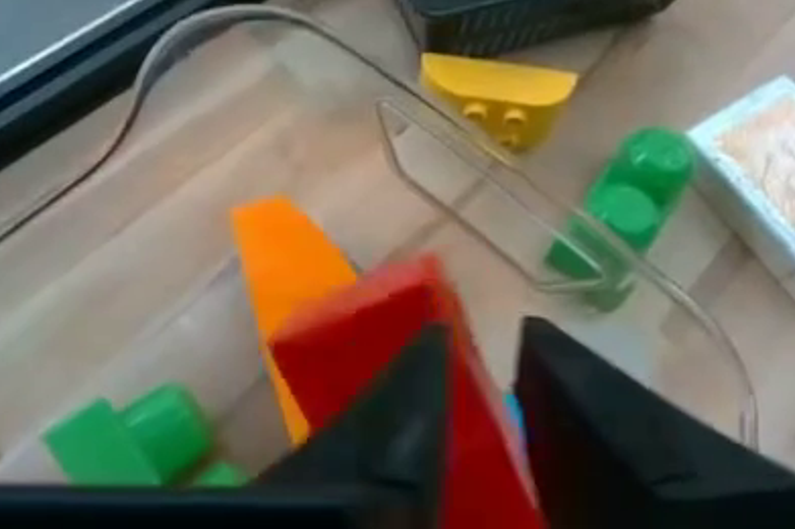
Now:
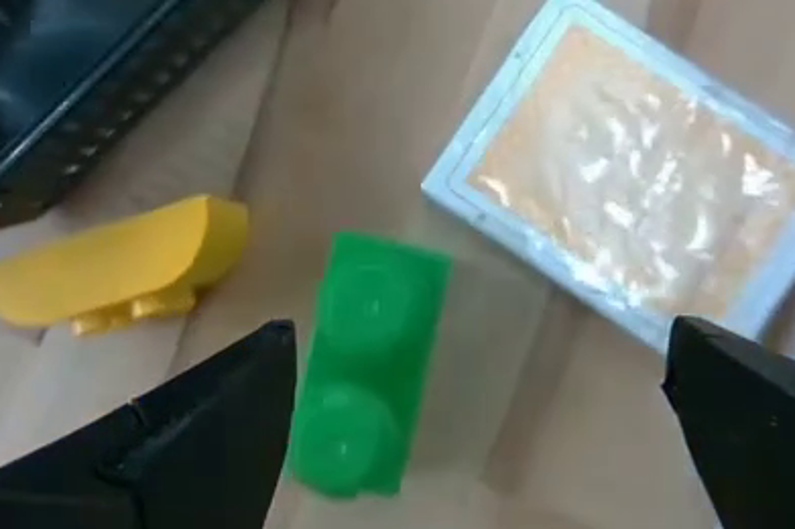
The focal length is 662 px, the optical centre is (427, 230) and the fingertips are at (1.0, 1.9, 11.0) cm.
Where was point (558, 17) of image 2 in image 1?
[778, 89]
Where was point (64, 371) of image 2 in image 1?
[401, 161]
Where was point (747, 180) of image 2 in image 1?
out of view
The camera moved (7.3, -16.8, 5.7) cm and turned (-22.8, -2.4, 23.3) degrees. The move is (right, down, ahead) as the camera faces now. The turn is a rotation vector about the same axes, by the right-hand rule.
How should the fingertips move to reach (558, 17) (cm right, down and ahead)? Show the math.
Same point in image 1: (778, 89)
Lens distortion: small
Corrected for the turn = (778, 89) rotated by (22.8, 2.4, -23.3) degrees = (736, -418)
Shift in y = -418 − 17 = -435 px
Pixels from centre = -418 − 230 = -648 px
Depth = (focal length × move down − pixels from centre × move ahead) / shift = (662 × (-16.8) − (-648) × 5.7) / (-435) = (-11121.6 − (-3693.6)) / (-435) = -7428 / (-435) = 17.1 cm
Right of the camera = (x − centre x) × depth / focal length = (558 − 427) × 17.1 / 662 = 3.4 cm
Down from the camera = (y − centre y) × depth / focal length = (17 − 230) × 17.1 / 662 = -5.5 cm
Offset = (right, down, depth) − fingertips = (3.4, -5.5, 17.1) − (1.0, 1.9, 11.0) = (2.4, -7.4, 6.1) cm
Is that point where the fingertips would close? no
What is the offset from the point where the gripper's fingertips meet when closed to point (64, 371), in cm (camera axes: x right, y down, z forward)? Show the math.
Same point in image 1: (401, 161)
Lens distortion: small
Corrected for the turn = (401, 161) rotated by (22.8, 2.4, -23.3) degrees = (340, -111)
Shift in y = -111 − 371 = -482 px
Pixels from centre = -111 − 230 = -341 px
Depth = (focal length × move down − pixels from centre × move ahead) / shift = (662 × (-16.8) − (-341) × 5.7) / (-482) = (-11121.6 − (-1943.7)) / (-482) = -9177.9 / (-482) = 19.0 cm
Right of the camera = (x − centre x) × depth / focal length = (64 − 427) × 19.0 / 662 = -10.4 cm
Down from the camera = (y − centre y) × depth / focal length = (371 − 230) × 19.0 / 662 = 4.0 cm
Offset = (right, down, depth) − fingertips = (-10.4, 4.0, 19.0) − (1.0, 1.9, 11.0) = (-11.4, 2.1, 8.0) cm
Is that point where the fingertips would close? no
